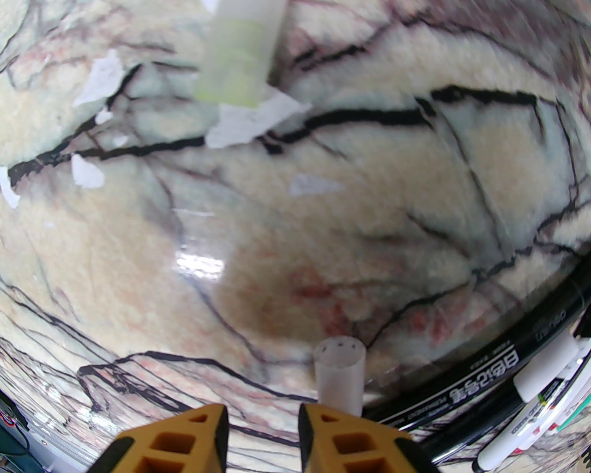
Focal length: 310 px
<question>Need to know the nearer one: the surface at (475,132) or the surface at (124,309).</question>
<answer>The surface at (475,132).</answer>
<question>What's the distance to the surface at (479,319) from the camera position in cm?</question>
<answer>7.9 centimeters.</answer>
<question>Depth to the surface at (128,187), please. Give it in cm.</question>
<answer>8.4 centimeters.</answer>
<question>How much is the distance from the surface at (124,309) to the surface at (475,132) in cm?</question>
<answer>12.4 centimeters.</answer>
<question>Depth to the surface at (192,39), please. Give it in cm.</question>
<answer>6.4 centimeters.</answer>
